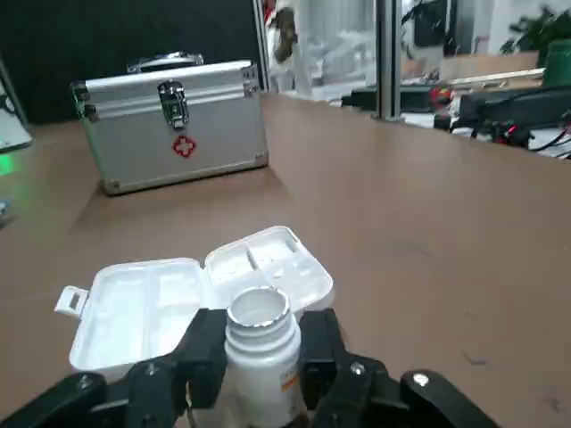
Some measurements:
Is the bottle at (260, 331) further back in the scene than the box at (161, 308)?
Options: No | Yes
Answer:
No
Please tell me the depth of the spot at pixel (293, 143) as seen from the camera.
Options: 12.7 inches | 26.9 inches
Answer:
26.9 inches
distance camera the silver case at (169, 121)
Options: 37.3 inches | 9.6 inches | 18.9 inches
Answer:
18.9 inches
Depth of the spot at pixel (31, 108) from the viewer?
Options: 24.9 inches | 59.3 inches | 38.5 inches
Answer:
59.3 inches
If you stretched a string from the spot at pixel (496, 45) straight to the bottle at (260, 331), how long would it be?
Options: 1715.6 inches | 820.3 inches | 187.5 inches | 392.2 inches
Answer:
187.5 inches
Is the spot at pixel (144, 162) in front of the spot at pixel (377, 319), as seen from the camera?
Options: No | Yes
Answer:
No
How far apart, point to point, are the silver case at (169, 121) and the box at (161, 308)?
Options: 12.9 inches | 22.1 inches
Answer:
12.9 inches
